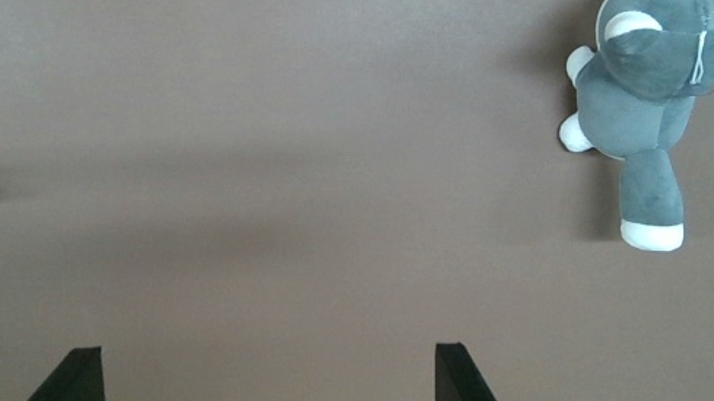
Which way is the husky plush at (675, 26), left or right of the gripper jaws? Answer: right
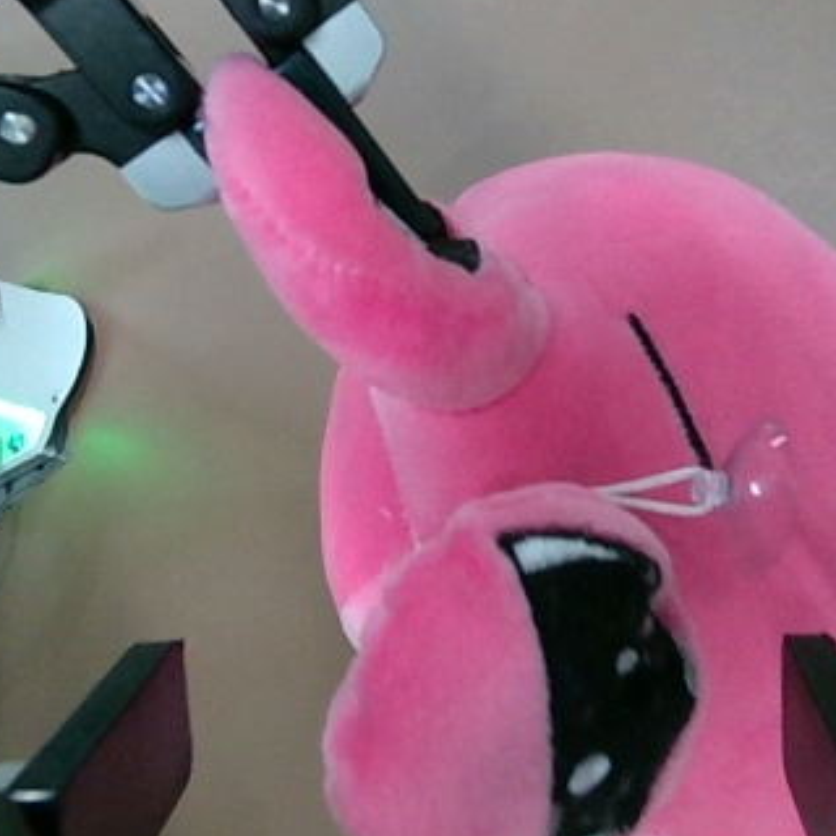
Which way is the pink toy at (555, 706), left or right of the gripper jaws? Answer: right
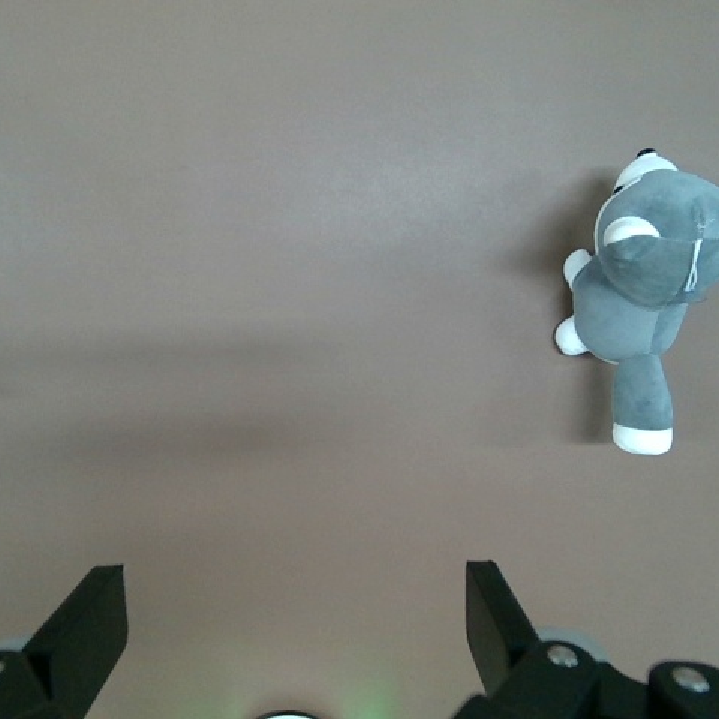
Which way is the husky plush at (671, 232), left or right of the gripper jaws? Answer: right
